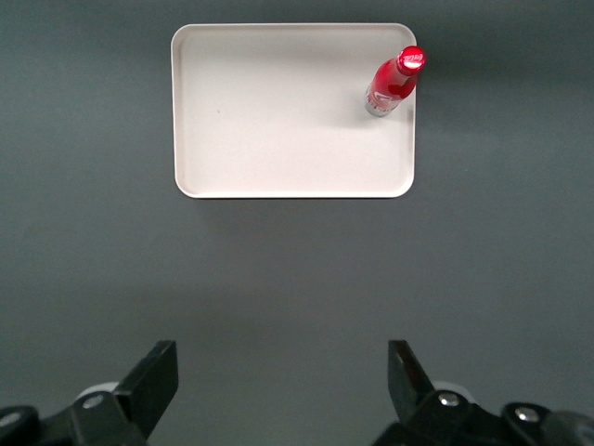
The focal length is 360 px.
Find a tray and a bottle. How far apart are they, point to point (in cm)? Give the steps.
Tray: at (273, 123), depth: about 55.9 cm
Bottle: at (393, 84), depth: about 42.8 cm
Gap in the image plane: about 15.4 cm
Depth gap = 55.9 - 42.8 = 13.1 cm
Straight-line distance = sqrt(gap in the image plane^2 + depth gap^2) = sqrt(15.4^2 + 13.1^2) = 20.2 cm
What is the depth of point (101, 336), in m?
0.59
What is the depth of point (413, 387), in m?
0.10
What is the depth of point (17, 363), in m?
0.60
